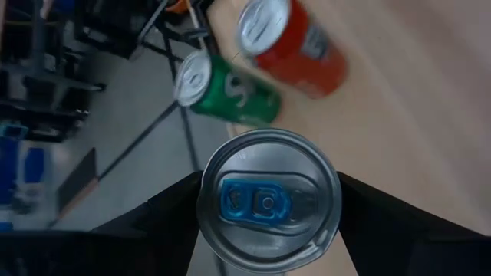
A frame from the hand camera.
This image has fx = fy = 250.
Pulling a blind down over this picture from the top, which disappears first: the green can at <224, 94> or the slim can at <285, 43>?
the slim can
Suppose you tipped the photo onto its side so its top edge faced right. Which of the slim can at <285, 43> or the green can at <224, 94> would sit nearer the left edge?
the green can
